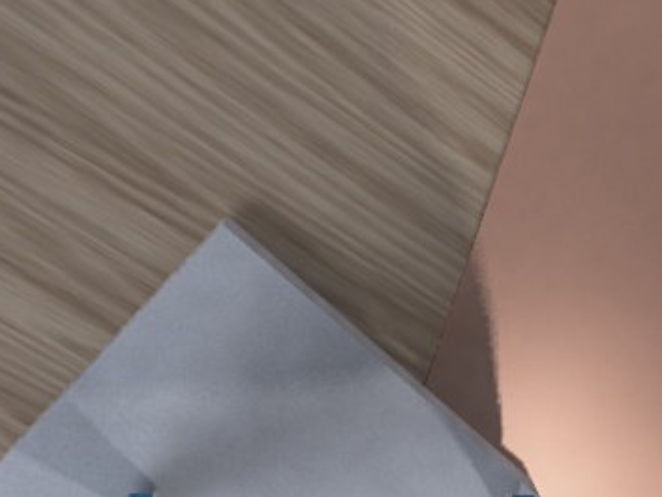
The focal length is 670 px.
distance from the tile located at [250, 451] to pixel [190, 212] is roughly 5.8 centimetres
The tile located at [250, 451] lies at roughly 15.9 centimetres from the camera.
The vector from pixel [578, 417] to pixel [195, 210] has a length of 10.7 centimetres.
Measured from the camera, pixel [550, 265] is 15.4 centimetres away.
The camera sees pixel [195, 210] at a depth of 14.9 centimetres.
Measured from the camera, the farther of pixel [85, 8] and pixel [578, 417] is pixel [578, 417].
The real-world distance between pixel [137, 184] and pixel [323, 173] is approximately 4.1 centimetres.
